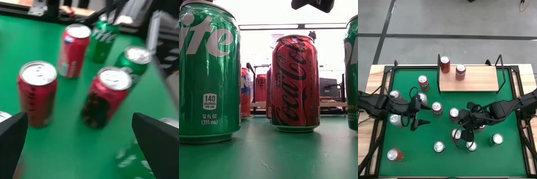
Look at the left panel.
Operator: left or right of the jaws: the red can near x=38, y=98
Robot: left
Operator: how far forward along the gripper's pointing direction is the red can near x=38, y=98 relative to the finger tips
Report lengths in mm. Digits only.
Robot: 131
